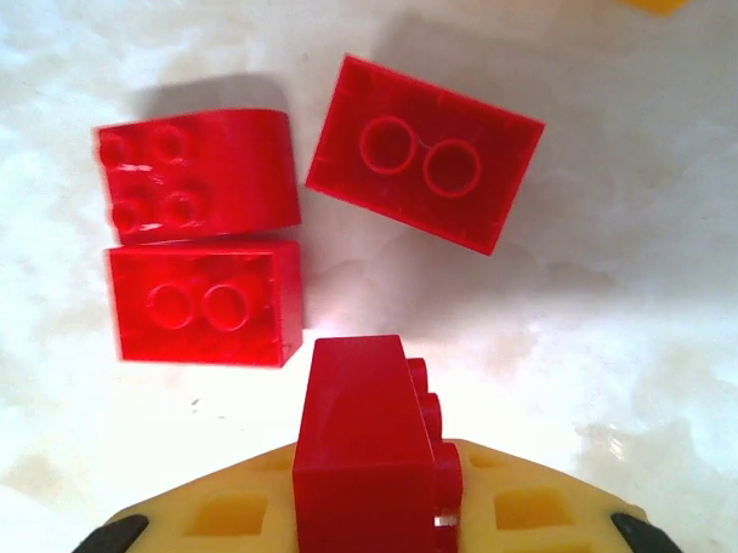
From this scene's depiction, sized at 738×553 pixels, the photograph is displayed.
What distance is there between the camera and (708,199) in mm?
123

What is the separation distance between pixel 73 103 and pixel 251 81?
5.8 cm

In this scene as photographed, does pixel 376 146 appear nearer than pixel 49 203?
Yes

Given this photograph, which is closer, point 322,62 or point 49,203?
point 322,62

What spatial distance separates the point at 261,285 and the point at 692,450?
13.1 centimetres

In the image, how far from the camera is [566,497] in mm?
67

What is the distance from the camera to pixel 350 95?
0.363 feet

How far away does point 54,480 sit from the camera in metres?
0.174

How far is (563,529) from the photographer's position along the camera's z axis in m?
0.060

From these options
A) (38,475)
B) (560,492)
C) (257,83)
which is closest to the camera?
(560,492)

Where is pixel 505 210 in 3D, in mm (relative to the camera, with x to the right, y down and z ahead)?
(31, -15, 110)

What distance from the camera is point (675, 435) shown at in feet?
0.445

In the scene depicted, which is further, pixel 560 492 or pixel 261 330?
pixel 261 330

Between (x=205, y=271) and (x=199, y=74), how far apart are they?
2.29 inches

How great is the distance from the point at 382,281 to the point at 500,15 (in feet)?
0.253

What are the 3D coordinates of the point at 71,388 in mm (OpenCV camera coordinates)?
(-104, 39, 165)

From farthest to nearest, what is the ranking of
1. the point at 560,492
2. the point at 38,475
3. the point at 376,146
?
1. the point at 38,475
2. the point at 376,146
3. the point at 560,492

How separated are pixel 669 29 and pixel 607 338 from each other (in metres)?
0.081

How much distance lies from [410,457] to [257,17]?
123 millimetres

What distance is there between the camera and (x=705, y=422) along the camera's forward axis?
133 millimetres

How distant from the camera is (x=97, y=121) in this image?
145 mm

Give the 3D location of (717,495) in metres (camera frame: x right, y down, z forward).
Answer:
(0.102, 0.064, 0.137)

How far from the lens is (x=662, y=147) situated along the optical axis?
0.402 ft
